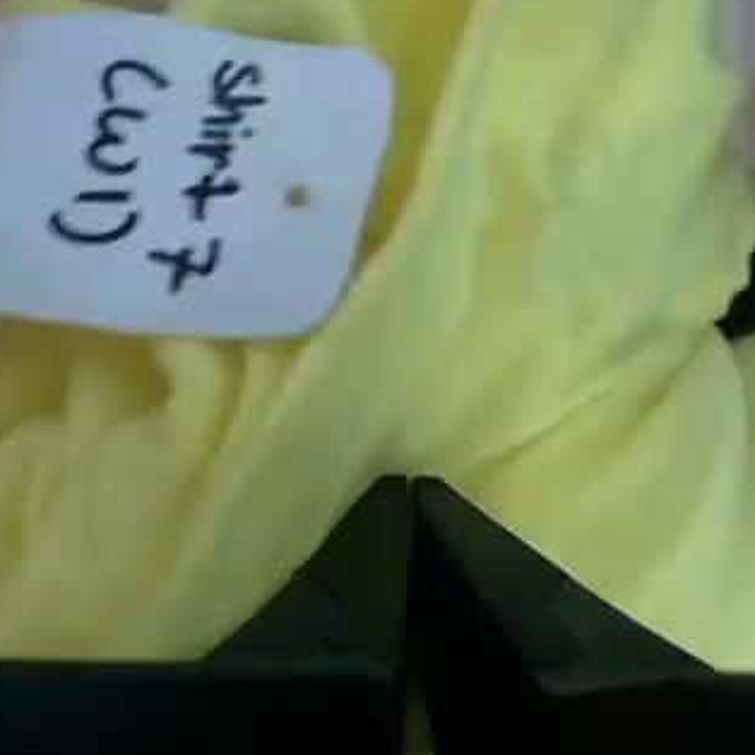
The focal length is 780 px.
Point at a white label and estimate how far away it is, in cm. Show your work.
Location: (145, 174)
Opposite edges: (123, 331), (165, 17)
Size in pixels = √((165 − 123)² + (331 − 17)²) = 317 px
Physical size ≈ 4.0 cm
Depth = focal length × physical size / size in pixels = 780 × 4.0 / 317 = 9.8 cm
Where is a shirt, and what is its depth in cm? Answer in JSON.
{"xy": [522, 306], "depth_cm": 12.0}
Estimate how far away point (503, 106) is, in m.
0.124
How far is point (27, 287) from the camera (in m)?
0.091
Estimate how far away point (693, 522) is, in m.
0.125
